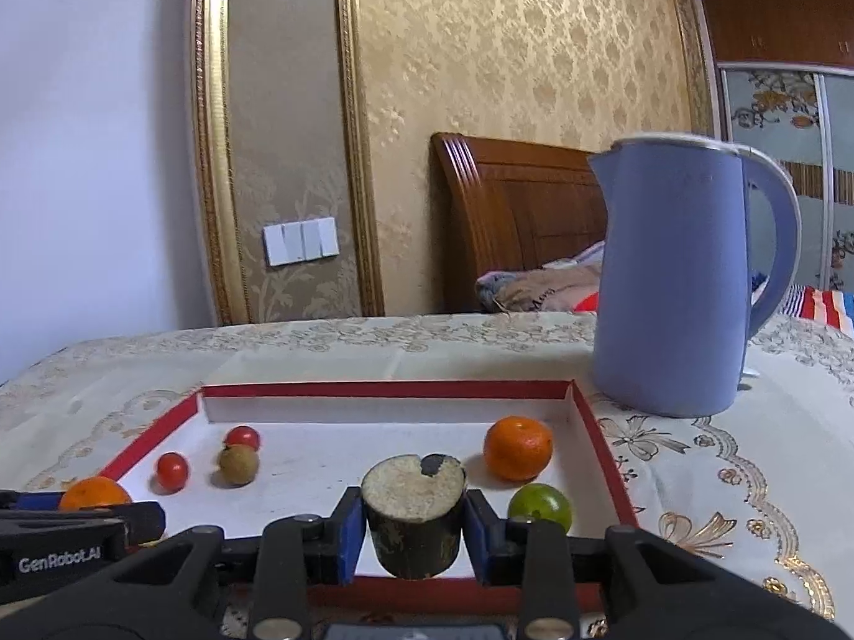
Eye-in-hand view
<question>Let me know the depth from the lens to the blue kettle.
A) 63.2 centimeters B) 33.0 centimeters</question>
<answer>B) 33.0 centimeters</answer>
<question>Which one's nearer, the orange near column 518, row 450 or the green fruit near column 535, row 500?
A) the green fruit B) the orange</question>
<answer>A) the green fruit</answer>
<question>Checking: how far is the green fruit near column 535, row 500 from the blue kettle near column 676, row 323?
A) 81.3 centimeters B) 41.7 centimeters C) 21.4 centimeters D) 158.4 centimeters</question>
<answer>C) 21.4 centimeters</answer>
